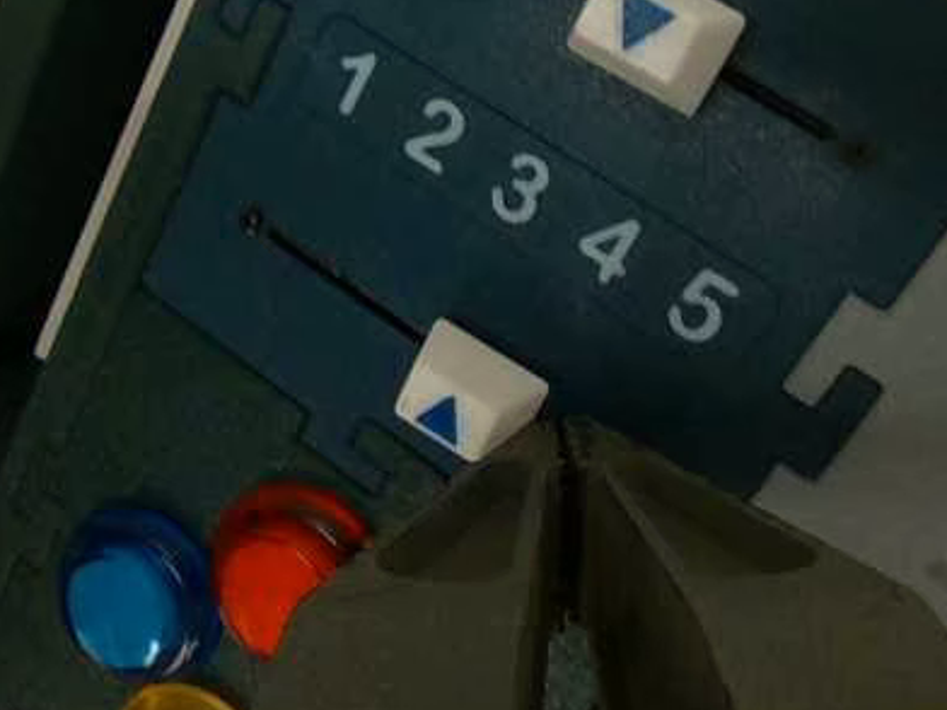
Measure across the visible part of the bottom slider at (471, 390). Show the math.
Real size ≈ 1.5 cm
Endpoints: (438, 442), (497, 351)
Apparent size = √((497 - 438)² + (442 - 351)²) = 108 px
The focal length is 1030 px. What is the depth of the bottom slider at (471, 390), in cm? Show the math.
Depth = focal length · real size / apparent size = 1030 · 1.5 / 108 = 14.3 cm
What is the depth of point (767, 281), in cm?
13.4
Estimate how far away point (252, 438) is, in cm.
16.6
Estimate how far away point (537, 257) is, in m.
0.144
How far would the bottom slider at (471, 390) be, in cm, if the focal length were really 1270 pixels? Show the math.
Depth = focal length · real size / apparent size = 1270 · 1.5 / 108 = 17.6 cm
